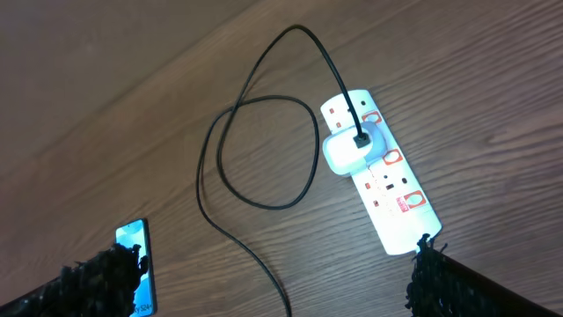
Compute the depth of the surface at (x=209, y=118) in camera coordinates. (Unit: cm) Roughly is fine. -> About 50 centimeters.
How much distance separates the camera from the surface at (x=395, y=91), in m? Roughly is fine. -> About 0.37 meters.
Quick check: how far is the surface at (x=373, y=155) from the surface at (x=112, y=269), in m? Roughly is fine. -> About 0.28 meters.
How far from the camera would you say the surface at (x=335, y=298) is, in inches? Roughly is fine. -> About 14 inches.
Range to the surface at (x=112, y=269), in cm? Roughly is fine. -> About 8 centimeters.
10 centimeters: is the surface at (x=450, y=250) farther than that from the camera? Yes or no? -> Yes.
